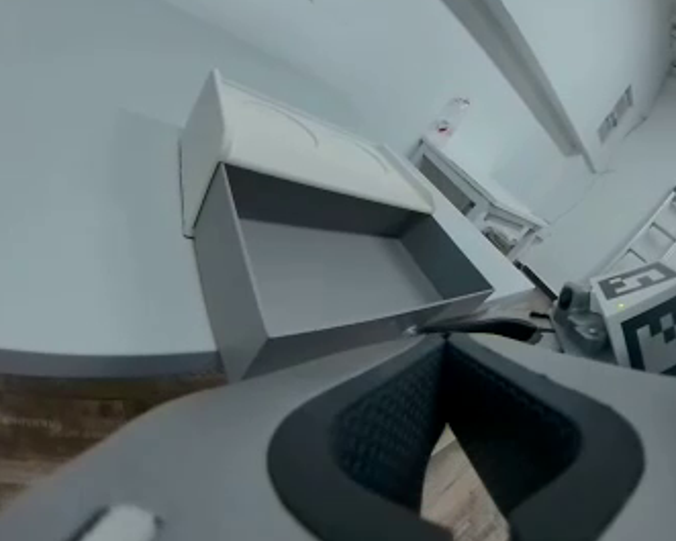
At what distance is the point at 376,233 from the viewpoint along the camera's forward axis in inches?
13.51

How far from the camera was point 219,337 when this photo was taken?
17.8cm

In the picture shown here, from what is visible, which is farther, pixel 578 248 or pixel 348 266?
pixel 578 248

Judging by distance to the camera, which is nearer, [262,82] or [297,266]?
[297,266]

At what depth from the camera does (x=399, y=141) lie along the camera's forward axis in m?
1.39

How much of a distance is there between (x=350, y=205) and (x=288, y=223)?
5.6cm

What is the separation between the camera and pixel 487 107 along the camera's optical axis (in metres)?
1.37

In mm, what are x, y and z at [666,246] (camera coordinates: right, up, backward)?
(2956, 31, -1805)

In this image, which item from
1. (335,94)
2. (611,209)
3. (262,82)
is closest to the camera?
(262,82)

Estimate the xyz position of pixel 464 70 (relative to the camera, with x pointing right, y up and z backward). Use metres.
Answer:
(0.550, 0.944, -1.165)

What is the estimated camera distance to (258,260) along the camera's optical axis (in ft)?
0.80

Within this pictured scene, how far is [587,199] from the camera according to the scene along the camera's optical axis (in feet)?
7.83

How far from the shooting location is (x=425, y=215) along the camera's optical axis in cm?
33.6

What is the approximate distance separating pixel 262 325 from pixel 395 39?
1.27 meters

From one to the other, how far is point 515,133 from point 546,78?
0.44 m

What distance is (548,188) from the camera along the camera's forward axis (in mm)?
2249

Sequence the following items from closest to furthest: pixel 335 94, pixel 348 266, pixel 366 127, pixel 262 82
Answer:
pixel 348 266 → pixel 262 82 → pixel 366 127 → pixel 335 94

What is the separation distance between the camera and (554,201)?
2.45m

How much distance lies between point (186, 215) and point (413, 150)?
1.44 m

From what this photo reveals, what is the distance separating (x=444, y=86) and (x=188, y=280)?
1.44 m

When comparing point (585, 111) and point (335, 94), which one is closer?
point (335, 94)

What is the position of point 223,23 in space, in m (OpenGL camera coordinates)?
(-0.425, 0.731, -0.817)

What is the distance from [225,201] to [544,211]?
313.9 centimetres
